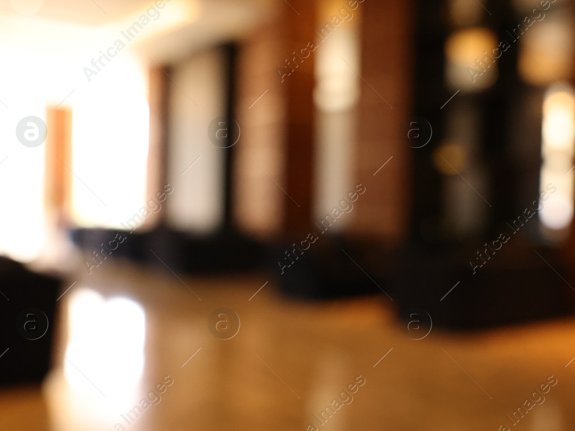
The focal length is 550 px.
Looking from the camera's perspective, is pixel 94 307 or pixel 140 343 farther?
pixel 94 307

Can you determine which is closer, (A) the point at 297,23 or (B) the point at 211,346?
(B) the point at 211,346

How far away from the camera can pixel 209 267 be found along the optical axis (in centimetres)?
824

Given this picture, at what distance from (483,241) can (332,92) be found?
389 centimetres

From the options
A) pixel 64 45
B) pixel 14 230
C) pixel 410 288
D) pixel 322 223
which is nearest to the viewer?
pixel 410 288

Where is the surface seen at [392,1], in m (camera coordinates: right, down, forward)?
(1.34, -2.73, 7.02)

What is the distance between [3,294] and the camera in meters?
3.28

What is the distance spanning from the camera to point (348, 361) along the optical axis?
160 inches

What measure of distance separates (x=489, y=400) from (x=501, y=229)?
10.0 feet

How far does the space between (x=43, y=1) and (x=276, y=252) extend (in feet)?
17.2

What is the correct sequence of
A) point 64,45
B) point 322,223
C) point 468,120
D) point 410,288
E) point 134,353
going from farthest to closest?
1. point 64,45
2. point 322,223
3. point 468,120
4. point 410,288
5. point 134,353

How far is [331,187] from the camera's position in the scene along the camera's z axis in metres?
8.78

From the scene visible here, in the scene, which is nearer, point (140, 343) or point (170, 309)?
point (140, 343)

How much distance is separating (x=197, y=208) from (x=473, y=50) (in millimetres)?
6669

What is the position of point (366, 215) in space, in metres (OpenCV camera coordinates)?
(1.04, 0.00, 7.21)

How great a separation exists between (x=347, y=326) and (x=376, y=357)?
1084 mm

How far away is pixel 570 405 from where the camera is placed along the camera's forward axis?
317 cm

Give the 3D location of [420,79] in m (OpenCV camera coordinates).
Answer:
(1.64, -1.68, 6.76)

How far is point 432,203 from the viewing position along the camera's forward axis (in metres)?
6.74

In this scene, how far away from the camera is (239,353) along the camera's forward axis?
4.24 meters

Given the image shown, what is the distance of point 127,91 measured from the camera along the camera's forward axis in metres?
14.6

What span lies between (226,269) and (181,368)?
4.55 metres

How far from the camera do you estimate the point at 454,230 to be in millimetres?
6500
